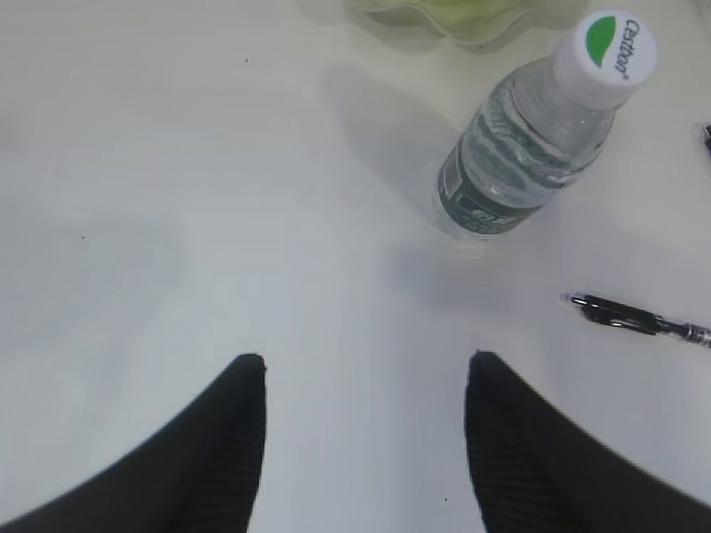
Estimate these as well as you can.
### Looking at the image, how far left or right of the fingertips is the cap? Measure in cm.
8.2 right

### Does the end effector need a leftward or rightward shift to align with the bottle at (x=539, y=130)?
right

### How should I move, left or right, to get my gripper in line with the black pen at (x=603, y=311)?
right

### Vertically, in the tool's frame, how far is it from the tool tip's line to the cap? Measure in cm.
6.5 up

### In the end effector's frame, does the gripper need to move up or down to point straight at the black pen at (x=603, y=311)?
down

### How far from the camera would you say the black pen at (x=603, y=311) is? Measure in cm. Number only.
34.7

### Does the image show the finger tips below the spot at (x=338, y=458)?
no

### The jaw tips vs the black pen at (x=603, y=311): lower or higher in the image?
lower

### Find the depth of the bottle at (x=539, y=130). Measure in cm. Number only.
22.8

